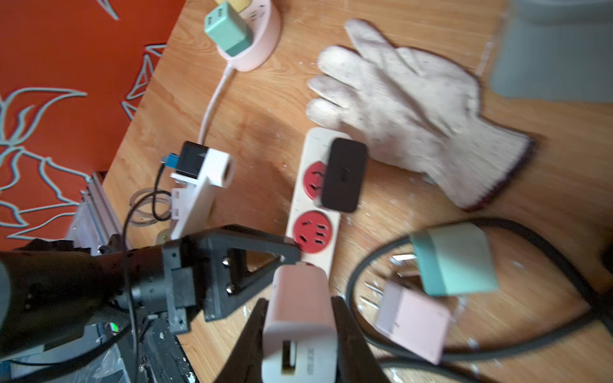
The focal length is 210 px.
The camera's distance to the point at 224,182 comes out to 8 inches.
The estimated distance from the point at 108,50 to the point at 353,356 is 26 inches.
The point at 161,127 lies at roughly 16 inches from the camera.
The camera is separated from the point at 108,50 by 18 inches.
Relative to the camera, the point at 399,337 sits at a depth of 6 inches.
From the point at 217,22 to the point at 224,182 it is 7 inches.
